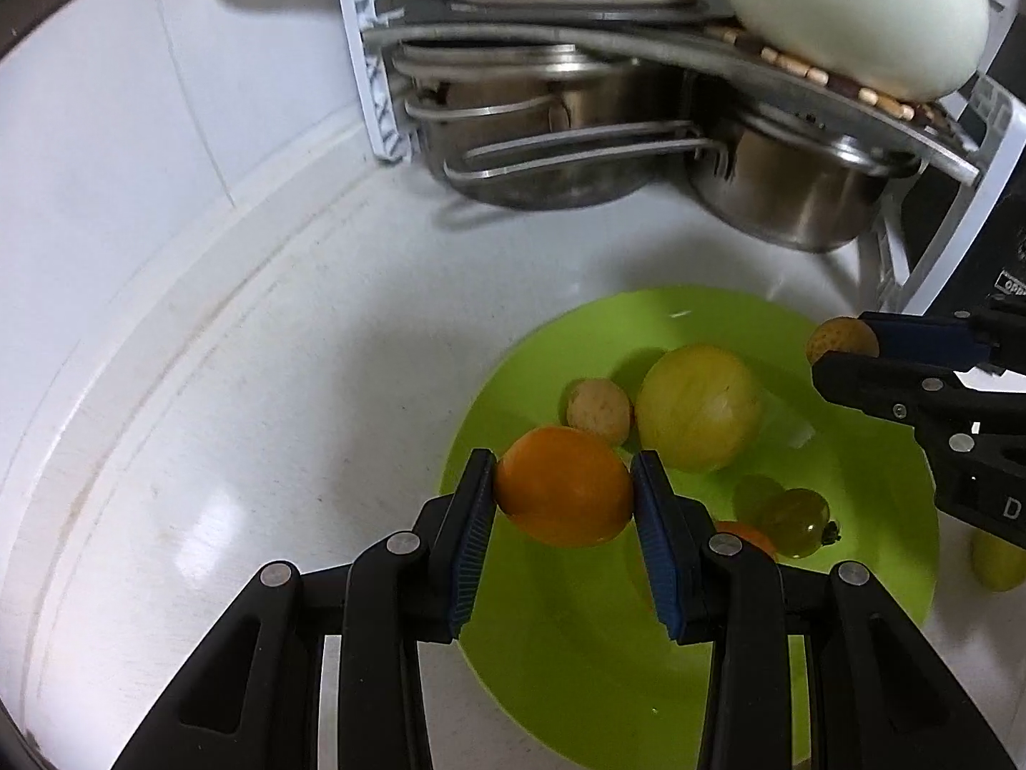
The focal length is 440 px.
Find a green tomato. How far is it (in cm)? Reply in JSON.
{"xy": [793, 519], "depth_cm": 13.5}
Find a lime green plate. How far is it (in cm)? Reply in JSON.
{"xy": [568, 643], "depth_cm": 12.8}
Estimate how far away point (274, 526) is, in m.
0.156
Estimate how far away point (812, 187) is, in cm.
22.2
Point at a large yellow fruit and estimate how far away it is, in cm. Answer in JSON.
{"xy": [698, 406], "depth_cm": 14.5}
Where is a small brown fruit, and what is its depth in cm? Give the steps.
Pixel: (598, 411)
Edge pixels: (564, 392), (631, 421)
Span in the image = √((631 − 564)² + (421 − 392)²) = 73 px
Actual span ≈ 2.9 cm
Depth = focal length × actual span ÷ span in the image = 440 × 2.9 ÷ 73 = 17.5 cm
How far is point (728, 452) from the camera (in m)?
0.150
